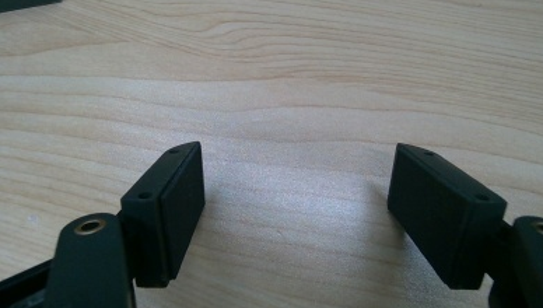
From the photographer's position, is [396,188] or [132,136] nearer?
[396,188]

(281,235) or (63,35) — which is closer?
(281,235)

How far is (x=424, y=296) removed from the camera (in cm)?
9.1

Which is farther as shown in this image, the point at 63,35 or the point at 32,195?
the point at 63,35

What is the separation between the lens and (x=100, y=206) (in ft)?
0.341

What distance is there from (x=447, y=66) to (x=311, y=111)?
6.8cm

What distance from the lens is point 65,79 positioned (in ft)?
0.431

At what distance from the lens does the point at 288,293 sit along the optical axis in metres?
0.091

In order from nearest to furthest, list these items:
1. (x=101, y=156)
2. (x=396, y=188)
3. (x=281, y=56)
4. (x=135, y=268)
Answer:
1. (x=135, y=268)
2. (x=396, y=188)
3. (x=101, y=156)
4. (x=281, y=56)

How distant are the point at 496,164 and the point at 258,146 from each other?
0.295ft

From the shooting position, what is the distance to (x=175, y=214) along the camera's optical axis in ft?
0.232

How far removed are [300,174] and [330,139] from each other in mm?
19

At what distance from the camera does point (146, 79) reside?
132mm

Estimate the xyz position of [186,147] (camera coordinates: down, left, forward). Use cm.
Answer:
(-0.2, 2.4, 8.8)

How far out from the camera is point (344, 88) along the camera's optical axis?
12.9 cm

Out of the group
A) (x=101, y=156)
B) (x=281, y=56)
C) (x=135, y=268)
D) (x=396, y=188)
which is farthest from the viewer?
(x=281, y=56)

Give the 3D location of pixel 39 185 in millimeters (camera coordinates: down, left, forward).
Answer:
(11, 82, 107)

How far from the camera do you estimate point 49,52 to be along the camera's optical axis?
13.9 centimetres

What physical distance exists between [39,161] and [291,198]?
0.308 feet

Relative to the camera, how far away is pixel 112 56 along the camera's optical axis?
138mm

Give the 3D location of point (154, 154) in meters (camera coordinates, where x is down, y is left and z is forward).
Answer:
(0.000, 0.044, 0.114)
